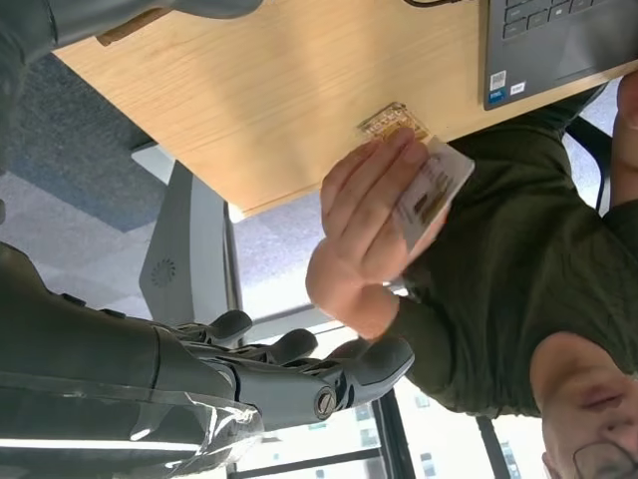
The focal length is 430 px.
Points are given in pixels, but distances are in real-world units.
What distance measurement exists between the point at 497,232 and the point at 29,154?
1.50 metres

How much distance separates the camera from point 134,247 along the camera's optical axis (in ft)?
6.80

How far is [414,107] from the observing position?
500 mm

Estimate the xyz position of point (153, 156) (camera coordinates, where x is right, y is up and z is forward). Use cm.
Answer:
(-60.1, 30.1, 152.0)

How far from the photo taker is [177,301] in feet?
3.94

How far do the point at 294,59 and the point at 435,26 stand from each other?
134 millimetres

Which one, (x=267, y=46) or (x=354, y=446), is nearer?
(x=267, y=46)

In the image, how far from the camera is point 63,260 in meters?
2.06

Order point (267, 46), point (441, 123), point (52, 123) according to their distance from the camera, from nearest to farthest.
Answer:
1. point (267, 46)
2. point (441, 123)
3. point (52, 123)

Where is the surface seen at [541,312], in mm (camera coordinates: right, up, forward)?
(342, -113, 677)

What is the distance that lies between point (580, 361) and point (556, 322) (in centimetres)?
7.4

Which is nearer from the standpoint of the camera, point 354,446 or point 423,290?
point 423,290

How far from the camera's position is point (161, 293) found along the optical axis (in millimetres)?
1232

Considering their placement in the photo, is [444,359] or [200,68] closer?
[200,68]

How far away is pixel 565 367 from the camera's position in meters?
0.61

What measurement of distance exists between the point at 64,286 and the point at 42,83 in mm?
1456

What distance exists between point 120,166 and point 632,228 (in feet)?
5.01

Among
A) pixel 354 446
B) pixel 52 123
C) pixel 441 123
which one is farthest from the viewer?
pixel 354 446

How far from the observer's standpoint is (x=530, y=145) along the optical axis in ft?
2.42

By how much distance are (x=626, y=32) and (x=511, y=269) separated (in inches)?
14.20

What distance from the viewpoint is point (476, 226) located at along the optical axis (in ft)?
2.39

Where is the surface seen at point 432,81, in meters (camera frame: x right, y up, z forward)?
(0.121, 0.170, 0.470)

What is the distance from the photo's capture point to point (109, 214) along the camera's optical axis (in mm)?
1794
